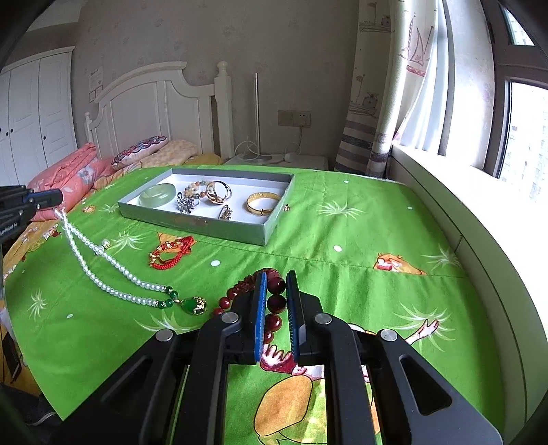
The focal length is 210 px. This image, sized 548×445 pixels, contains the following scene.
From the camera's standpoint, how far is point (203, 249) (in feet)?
0.831

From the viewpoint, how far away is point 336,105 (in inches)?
36.60

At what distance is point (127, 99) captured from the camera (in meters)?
1.034

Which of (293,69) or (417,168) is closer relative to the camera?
(417,168)

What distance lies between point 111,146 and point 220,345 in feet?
6.430

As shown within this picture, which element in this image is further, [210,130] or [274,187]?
[210,130]

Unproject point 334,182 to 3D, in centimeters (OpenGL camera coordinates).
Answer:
(12.3, 9.1, -42.3)

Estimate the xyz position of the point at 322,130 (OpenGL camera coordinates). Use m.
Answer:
(0.246, 0.511, -1.022)

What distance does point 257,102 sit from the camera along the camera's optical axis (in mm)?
925

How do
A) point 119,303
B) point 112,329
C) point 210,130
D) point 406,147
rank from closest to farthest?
1. point 112,329
2. point 119,303
3. point 406,147
4. point 210,130

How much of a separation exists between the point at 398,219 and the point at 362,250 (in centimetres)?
12.0

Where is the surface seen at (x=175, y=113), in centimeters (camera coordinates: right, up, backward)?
(-62.5, 70.0, -106.7)

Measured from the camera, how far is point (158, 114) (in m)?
1.081

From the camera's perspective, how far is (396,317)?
164mm

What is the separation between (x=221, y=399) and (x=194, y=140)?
4.401 ft

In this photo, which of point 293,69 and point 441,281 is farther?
point 293,69

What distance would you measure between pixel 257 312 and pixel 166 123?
142.7 centimetres

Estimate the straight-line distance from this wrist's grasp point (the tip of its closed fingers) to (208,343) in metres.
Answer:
0.072

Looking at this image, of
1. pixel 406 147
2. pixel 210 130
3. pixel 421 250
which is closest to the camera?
pixel 421 250

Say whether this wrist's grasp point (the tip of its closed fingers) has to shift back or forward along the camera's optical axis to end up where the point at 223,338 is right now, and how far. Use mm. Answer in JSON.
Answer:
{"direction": "back", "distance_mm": 63}

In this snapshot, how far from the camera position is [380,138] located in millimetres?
489

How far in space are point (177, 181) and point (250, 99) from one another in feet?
2.695

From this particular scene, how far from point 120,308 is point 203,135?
1177 mm

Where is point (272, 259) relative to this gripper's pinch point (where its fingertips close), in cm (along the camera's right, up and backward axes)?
(-0.5, -0.1, -10.7)

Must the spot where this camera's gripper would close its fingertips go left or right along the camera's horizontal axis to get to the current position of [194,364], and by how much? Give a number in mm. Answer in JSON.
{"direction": "left", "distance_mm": 26}

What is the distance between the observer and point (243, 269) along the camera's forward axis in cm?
22.5

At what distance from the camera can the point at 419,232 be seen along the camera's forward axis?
272mm
